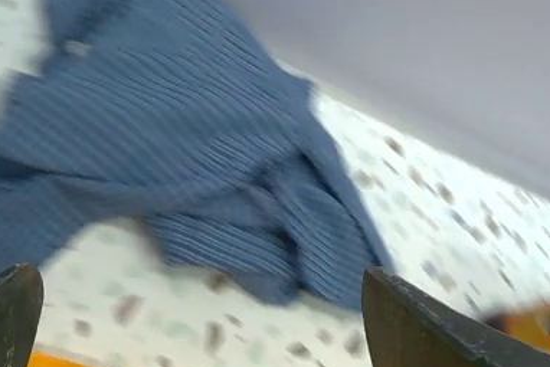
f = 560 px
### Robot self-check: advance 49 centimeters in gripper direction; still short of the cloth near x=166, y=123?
no

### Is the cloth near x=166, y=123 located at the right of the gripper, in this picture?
no

